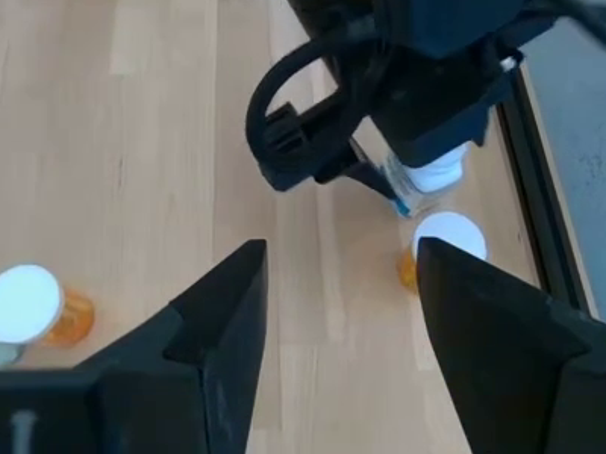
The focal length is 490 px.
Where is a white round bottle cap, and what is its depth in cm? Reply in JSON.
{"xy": [23, 298], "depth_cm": 28.6}
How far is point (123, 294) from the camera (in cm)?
35.4
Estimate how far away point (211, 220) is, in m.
0.378
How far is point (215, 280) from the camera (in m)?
0.083
